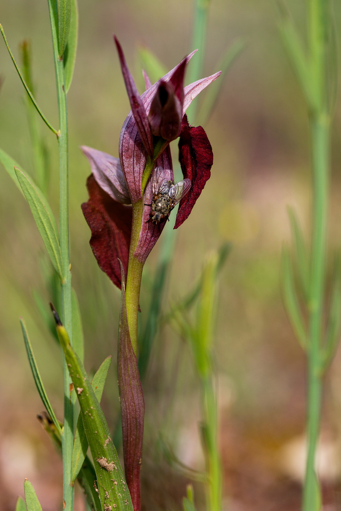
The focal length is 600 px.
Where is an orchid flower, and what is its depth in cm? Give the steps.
Pixel: (141, 166)
Edges: (104, 270), (192, 52)
Span in the image = √((192 − 104)² + (270 − 52)²) = 235 px
Actual span ≈ 3.8 cm
Depth = focal length × actual span ÷ span in the image = 600 × 3.8 ÷ 235 = 9.7 cm
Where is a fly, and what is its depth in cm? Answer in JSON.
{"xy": [166, 196], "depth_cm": 9.3}
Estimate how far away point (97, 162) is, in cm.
10.0
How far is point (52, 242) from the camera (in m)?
0.10
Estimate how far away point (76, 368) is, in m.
0.09
